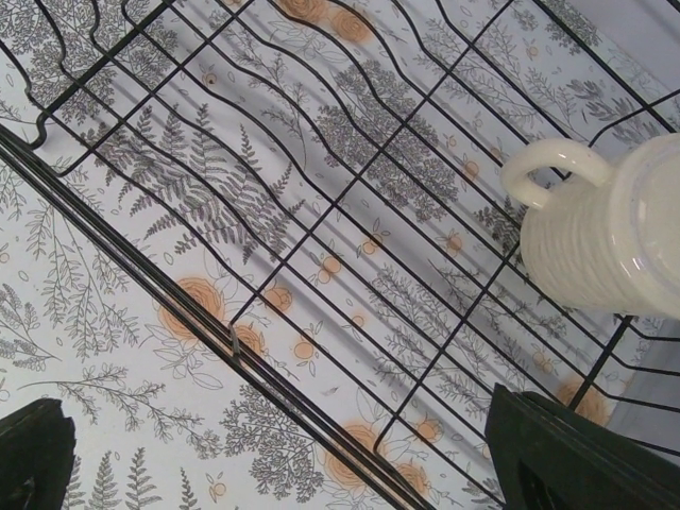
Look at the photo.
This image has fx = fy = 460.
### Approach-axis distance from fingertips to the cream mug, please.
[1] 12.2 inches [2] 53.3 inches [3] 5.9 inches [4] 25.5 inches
[3]

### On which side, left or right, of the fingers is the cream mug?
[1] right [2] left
[1]

